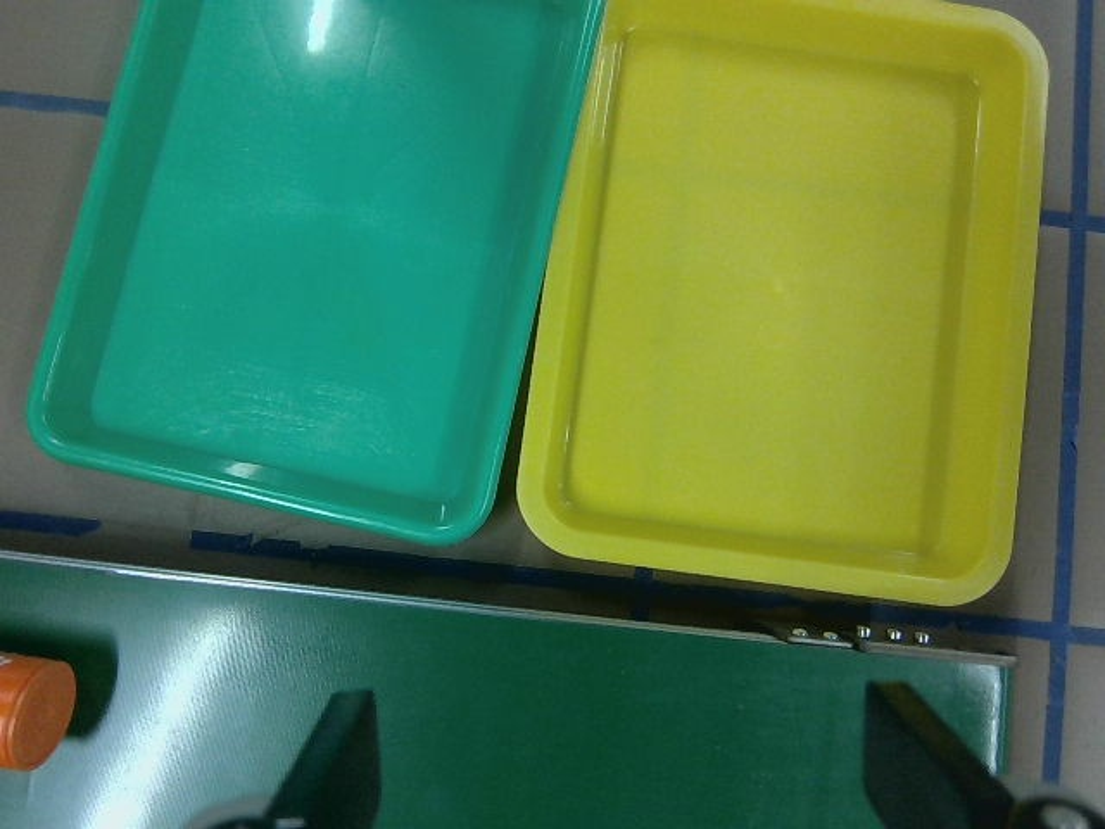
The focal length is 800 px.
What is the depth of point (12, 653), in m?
0.363
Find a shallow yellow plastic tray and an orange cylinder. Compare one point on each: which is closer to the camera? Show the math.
Shallow yellow plastic tray: pixel (781, 361), depth ≈ 45.1 cm
Orange cylinder: pixel (37, 686), depth ≈ 34.1 cm
Compare the depths: 34.1 < 45.1
Closer to the camera: orange cylinder
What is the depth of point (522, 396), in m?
0.441
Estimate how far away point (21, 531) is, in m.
0.436
